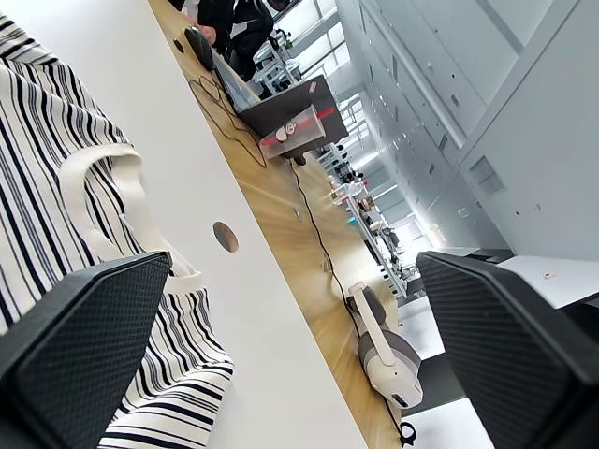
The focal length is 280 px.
The camera is separated from the wooden desk located at (x=282, y=196) by 27.0 inches.
Straight-line distance, the spot at (x=257, y=275) to the wooden desk located at (x=282, y=196): 13.2 inches.
In this image, the depth of the spot at (x=190, y=177) is roughly 14.5 inches.
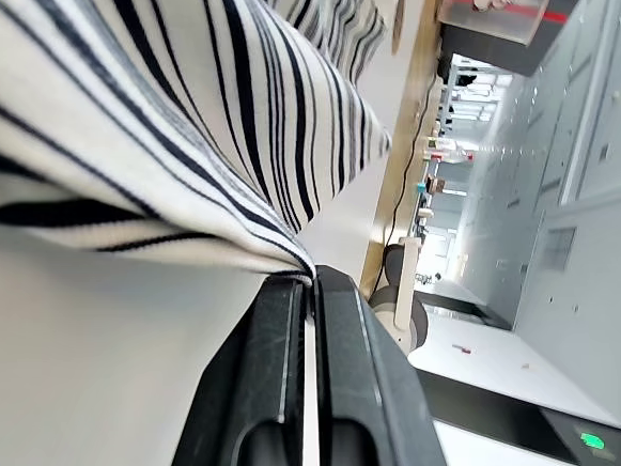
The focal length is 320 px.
The camera is separated from the sleeve hem located at (x=242, y=250) by 3.2 inches.
Straight-line distance, the spot at (x=320, y=67) to the sleeve hem located at (x=242, y=250): 2.6 inches.
In this image, the depth of the spot at (x=142, y=40) is roughly 2.7 inches.
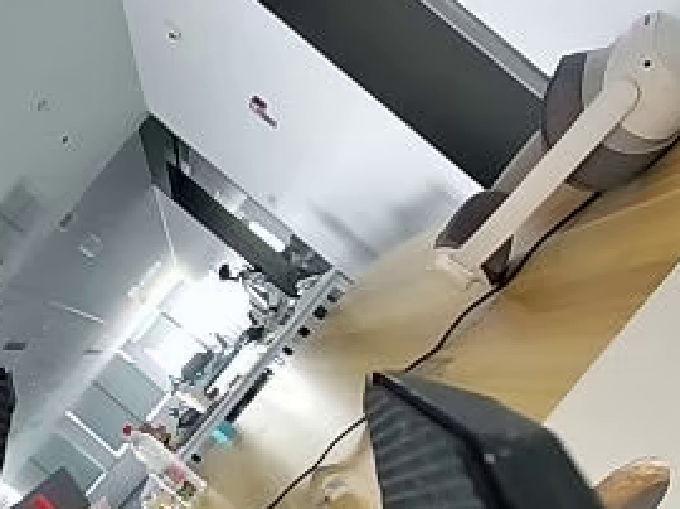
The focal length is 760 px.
The camera is separated from the spot at (x=462, y=419) by 3.0 inches.
Straight-line distance, the spot at (x=668, y=487) to the spot at (x=678, y=177): 13.4 inches.
In this image, the depth of the spot at (x=656, y=371) is roughly 15.9 inches.
